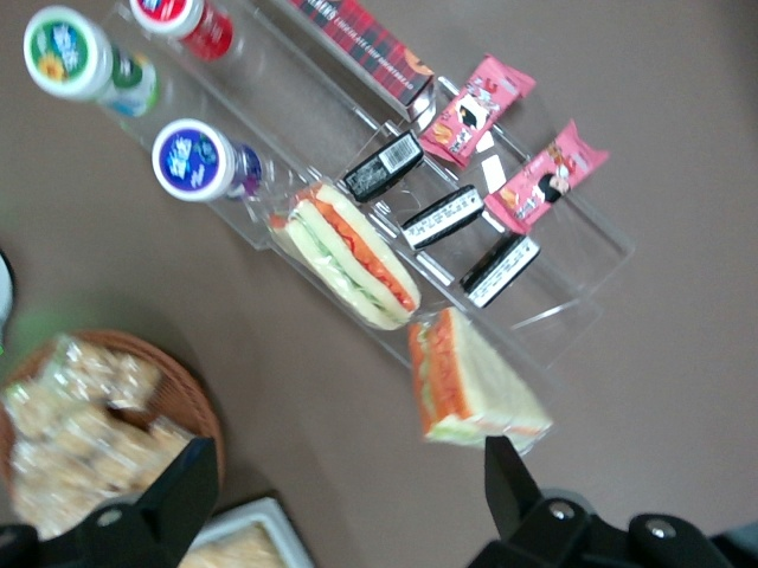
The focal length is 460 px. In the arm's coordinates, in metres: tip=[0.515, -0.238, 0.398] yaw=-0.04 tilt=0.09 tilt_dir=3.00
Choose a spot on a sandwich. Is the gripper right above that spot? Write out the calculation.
Sandwich: at (325, 231)
Where the gripper would land: (397, 316)
Error right in the image ~ -0.043 m
Error up in the image ~ 0.071 m
Image right, in the arm's axes = (cos(yaw), sin(yaw)) = (cos(-0.04), sin(-0.04)) = (0.999, -0.040)
Image up, in the arm's axes = (-sin(yaw), cos(yaw)) = (0.040, 0.999)
Move = error right * image right + error up * image up = -0.043 * (0.999, -0.040) + 0.071 * (0.040, 0.999) = (-0.040, 0.073) m
Target = tip + move = (0.515, -0.238) + (-0.040, 0.073) = (0.475, -0.165) m
Distance to move = sqrt((-0.040)**2 + 0.073**2) = 0.083 m
Lined up (within 0.02 m)? 0.083 >= 0.02, so no
